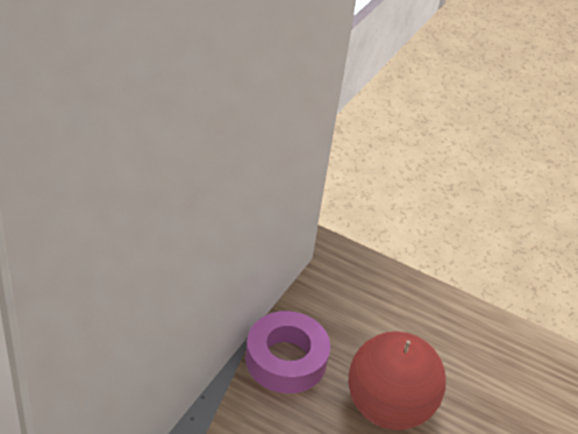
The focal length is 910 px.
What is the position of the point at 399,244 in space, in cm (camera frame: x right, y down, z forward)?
(23.6, 6.0, 193.3)

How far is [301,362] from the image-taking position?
2.077 feet

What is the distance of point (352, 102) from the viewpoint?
2.29m

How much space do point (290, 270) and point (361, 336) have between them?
7.4 cm

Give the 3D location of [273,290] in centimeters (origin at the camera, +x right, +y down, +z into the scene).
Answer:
(-1.1, 5.5, 67.8)

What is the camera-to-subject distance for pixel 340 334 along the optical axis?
2.230ft

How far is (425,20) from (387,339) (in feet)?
1.07

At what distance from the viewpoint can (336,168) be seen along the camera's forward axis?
6.885ft

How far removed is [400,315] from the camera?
699 millimetres

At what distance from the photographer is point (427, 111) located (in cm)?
230.2

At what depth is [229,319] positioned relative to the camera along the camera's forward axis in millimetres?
616

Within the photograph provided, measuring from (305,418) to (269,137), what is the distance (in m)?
0.20

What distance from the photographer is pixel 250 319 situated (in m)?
0.66

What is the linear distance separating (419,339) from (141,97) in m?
0.30

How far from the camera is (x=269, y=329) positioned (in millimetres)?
651

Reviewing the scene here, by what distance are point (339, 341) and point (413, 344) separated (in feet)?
0.28

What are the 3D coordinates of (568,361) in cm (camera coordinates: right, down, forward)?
(21.1, 10.9, 68.3)
